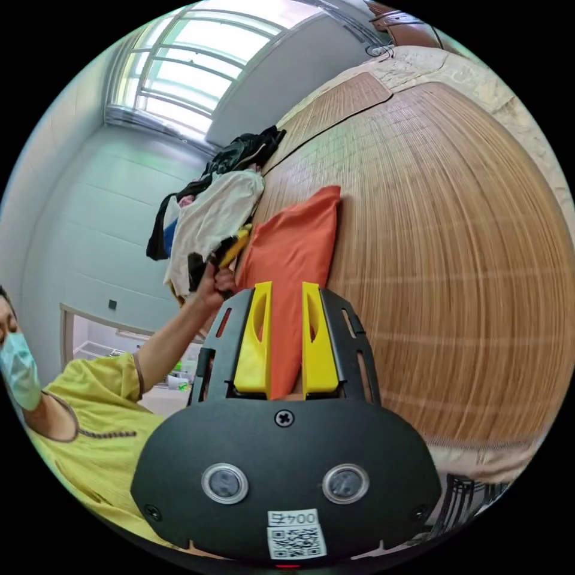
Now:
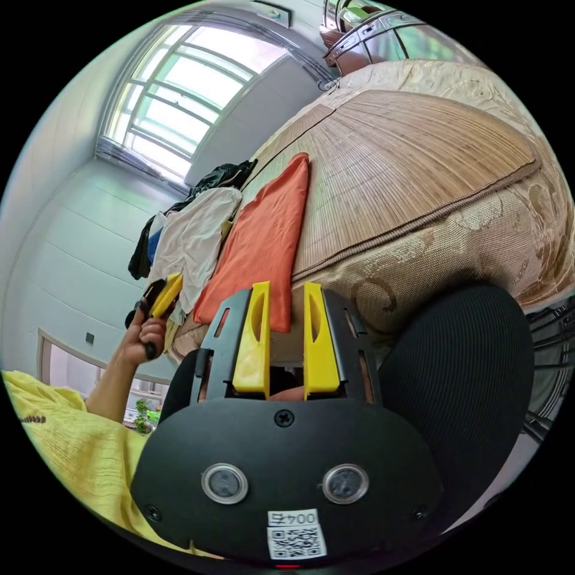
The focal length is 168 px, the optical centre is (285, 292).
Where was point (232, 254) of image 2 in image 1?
hidden
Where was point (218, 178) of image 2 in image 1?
[237, 154]
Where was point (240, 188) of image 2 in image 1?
[263, 170]
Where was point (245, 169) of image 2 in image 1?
[270, 142]
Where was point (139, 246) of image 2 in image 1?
[155, 232]
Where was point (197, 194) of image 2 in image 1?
[214, 175]
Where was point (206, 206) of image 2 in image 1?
[223, 197]
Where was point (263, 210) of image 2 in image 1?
[281, 256]
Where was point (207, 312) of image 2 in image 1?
hidden
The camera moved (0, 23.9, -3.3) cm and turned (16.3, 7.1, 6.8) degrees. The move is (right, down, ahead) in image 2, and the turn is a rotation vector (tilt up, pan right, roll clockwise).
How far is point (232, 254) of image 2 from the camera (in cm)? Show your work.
Same point in image 1: hidden, so can't triangulate
Depth by eye ≈ 42.8 cm
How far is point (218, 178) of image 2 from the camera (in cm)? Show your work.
Same point in image 1: (237, 154)
Lens distortion: too large to triangulate
Depth by eye ≈ 87.2 cm
